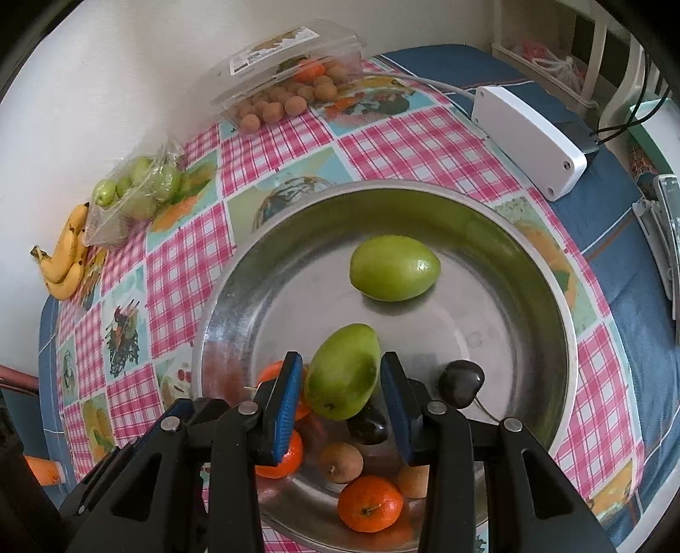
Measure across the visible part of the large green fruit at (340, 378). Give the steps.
Physical size ≈ 5.4 cm
Opposite edges: (324, 416), (364, 324)
Size in the image = √((364 − 324)² + (416 − 324)²) = 100 px
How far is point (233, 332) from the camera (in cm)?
17.0
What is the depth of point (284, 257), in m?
0.18
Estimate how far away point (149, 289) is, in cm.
23.1
